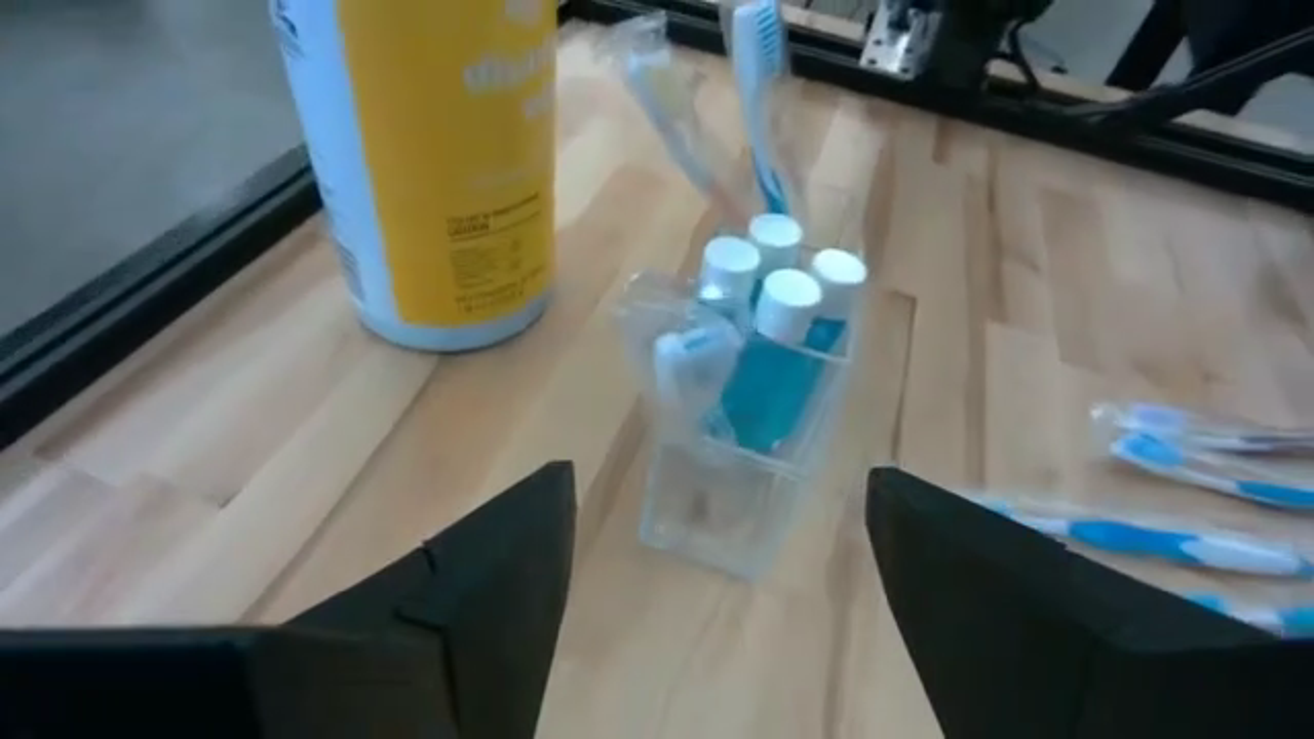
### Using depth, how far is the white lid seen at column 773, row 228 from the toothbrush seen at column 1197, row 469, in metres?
0.268

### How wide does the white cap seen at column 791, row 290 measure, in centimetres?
2.3

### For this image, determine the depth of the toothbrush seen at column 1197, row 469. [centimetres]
34.5

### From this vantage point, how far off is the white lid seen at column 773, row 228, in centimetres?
27.7

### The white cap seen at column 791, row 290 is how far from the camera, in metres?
0.255

